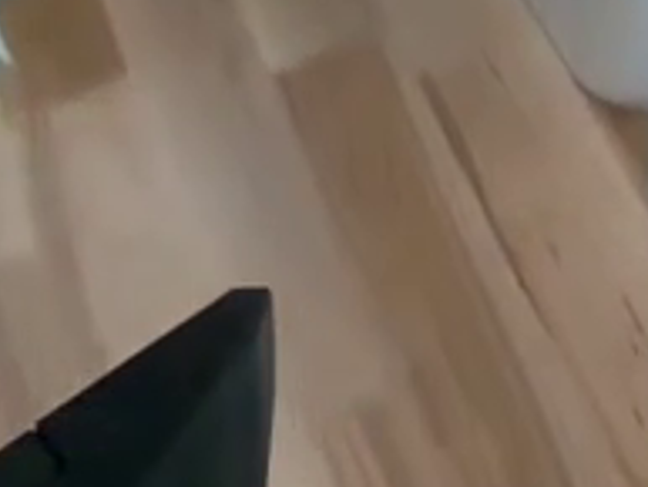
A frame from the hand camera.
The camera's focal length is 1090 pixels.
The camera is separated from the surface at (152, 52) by 37 cm.
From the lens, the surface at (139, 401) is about 8 cm away.
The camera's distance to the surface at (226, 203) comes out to 34 cm.
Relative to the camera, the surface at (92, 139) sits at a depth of 36 cm.
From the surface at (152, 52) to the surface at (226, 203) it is 7 cm.
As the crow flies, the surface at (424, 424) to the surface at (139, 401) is 23 cm.
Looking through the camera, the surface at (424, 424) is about 31 cm away.
